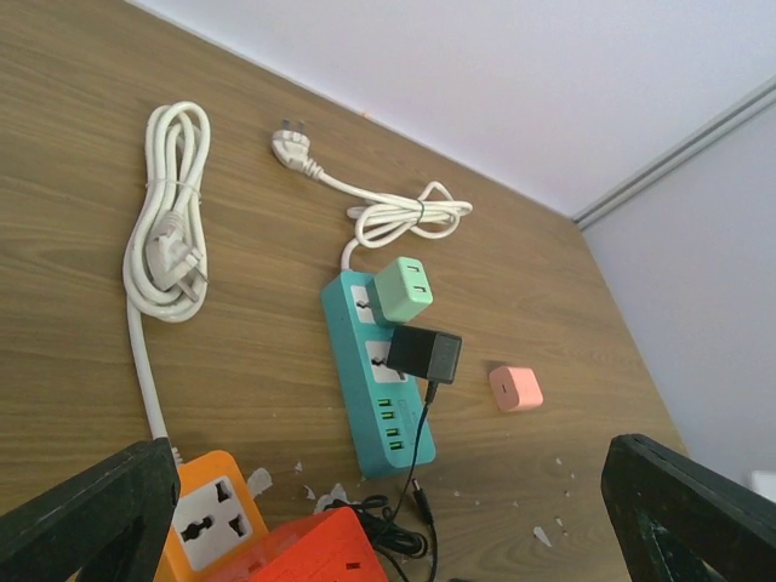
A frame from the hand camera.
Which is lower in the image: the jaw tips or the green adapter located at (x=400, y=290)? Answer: the jaw tips
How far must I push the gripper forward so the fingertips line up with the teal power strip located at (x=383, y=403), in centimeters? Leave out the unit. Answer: 20.7
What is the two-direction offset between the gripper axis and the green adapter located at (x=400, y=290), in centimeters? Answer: right by 1.0, down by 7.8
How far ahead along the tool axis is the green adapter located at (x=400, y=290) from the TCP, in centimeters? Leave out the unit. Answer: 25.3
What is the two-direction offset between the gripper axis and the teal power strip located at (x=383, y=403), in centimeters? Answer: left by 0.3, down by 14.7
